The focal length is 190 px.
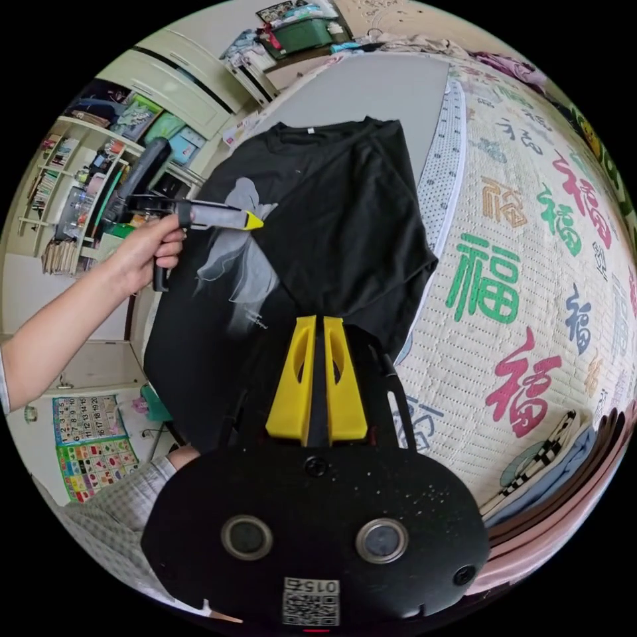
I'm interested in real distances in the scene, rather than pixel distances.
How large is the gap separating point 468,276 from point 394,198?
0.14 meters

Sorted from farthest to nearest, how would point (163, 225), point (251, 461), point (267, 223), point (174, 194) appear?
point (174, 194), point (267, 223), point (163, 225), point (251, 461)

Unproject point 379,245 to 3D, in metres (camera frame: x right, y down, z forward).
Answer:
(0.070, -0.097, 0.211)

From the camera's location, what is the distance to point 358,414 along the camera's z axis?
6.4 centimetres

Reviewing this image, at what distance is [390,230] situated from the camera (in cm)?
20.4

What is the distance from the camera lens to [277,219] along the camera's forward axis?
10.70 inches

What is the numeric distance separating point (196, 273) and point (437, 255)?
43.6 cm

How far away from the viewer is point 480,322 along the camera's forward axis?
0.18 metres

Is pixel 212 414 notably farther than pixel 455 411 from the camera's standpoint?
Yes

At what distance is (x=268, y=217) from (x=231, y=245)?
0.291 ft

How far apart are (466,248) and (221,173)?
574 mm

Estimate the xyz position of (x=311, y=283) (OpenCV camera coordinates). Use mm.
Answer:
(-13, -54, 242)

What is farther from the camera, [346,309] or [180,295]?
[180,295]

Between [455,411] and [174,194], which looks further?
[174,194]

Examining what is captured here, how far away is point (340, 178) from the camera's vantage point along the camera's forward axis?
0.23 m

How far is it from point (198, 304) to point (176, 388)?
221mm

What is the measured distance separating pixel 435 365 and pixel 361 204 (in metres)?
0.22

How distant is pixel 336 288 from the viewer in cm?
23.0

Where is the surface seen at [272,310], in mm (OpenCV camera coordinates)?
(-70, -21, 261)

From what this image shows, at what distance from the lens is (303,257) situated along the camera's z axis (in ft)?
0.82

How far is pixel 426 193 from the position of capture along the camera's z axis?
0.649 feet

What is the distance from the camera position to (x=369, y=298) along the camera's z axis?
21.7 cm

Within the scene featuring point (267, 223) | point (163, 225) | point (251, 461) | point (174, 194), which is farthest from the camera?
point (174, 194)
